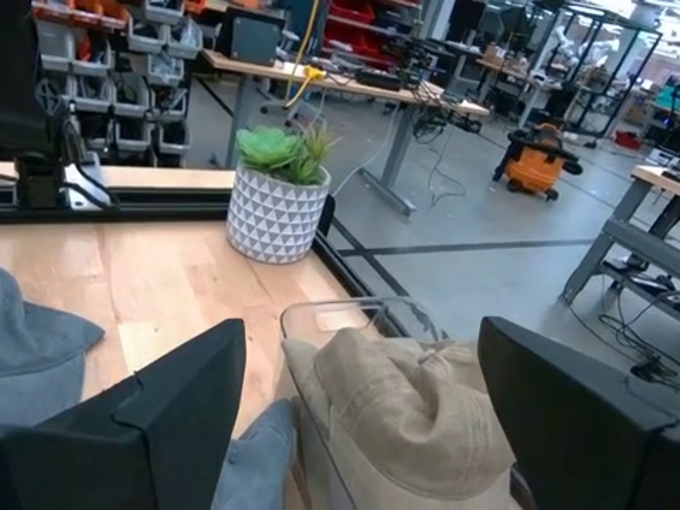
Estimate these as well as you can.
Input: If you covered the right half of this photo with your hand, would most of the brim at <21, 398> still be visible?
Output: Yes
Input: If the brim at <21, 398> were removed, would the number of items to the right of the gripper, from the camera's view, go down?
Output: No
